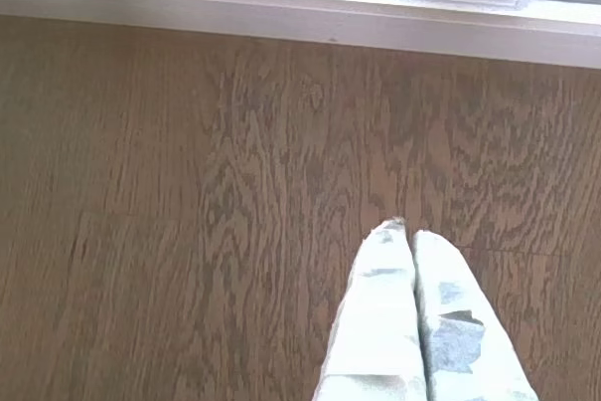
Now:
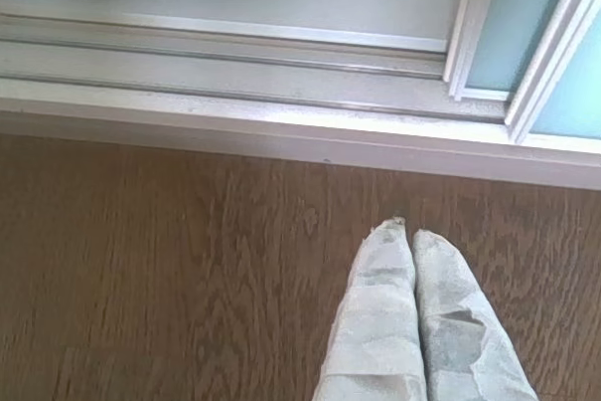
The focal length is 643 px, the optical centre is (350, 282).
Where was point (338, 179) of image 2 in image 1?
[342, 57]
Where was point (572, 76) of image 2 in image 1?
out of view
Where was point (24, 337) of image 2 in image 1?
[42, 204]
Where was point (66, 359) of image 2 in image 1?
[82, 224]
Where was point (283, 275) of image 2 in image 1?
[290, 145]
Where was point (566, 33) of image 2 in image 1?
out of view
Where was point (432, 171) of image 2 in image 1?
[432, 49]
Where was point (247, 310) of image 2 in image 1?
[256, 178]
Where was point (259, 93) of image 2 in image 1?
out of view
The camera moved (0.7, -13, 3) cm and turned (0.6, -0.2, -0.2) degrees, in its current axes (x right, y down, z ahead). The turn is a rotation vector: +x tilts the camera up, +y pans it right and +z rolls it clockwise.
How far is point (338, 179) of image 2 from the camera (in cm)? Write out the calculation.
Match in image 1: (342, 57)
Lens distortion: small
Corrected for the turn = (342, 57) rotated by (-0.6, 0.2, 0.2) degrees = (345, 65)
Disparity in y = 65 - 179 = -114 px
Pixels from centre = 65 - 282 = -217 px
Depth = (focal length × move down - pixels from centre × move ahead) / disparity = (643 × (-13) - (-217) × 3) / (-114) = (-8359 - (-651)) / (-114) = -7708 / (-114) = 67.6 cm
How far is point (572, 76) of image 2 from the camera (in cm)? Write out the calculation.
Match in image 1: out of view, so can't triangulate
Depth by eye ≈ 48.3 cm
